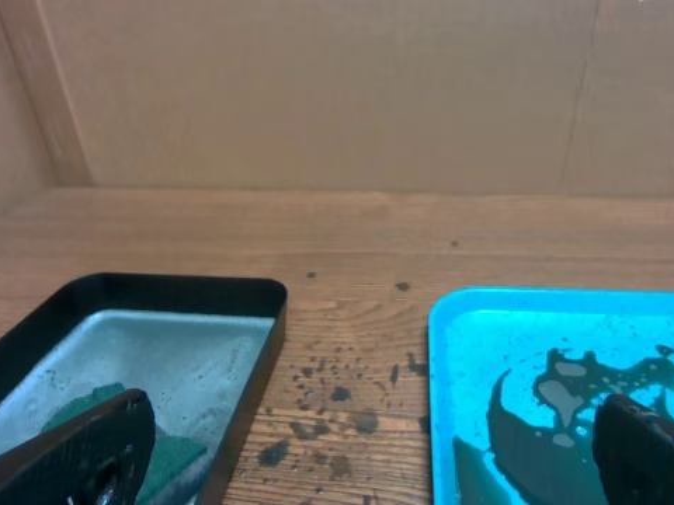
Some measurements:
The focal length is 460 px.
<question>what is distance between the spot at pixel [131, 226] and the spot at pixel [457, 94]
Use centimeters. Format: JSON</question>
<answer>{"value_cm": 42.5}</answer>
<question>Measured from the camera, is the spot at pixel [17, 474] farther than the spot at pixel [131, 226]? Format: JSON</question>
<answer>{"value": false}</answer>
<question>Distance, the spot at pixel [122, 364] to the spot at pixel [594, 21], in centimeters? Format: JSON</question>
<answer>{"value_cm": 57.0}</answer>
<question>Which one's further back, the spot at pixel [560, 399] or the spot at pixel [410, 256]? Format: JSON</question>
<answer>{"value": "spot at pixel [410, 256]"}</answer>
<question>What's the distance from my viewpoint to the spot at pixel [457, 94], in centimeters? Format: JSON</question>
<answer>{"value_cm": 54.3}</answer>
<question>Find the distance between the spot at pixel [594, 21] and the camera. Use centimeters. Format: JSON</question>
<answer>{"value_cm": 47.8}</answer>
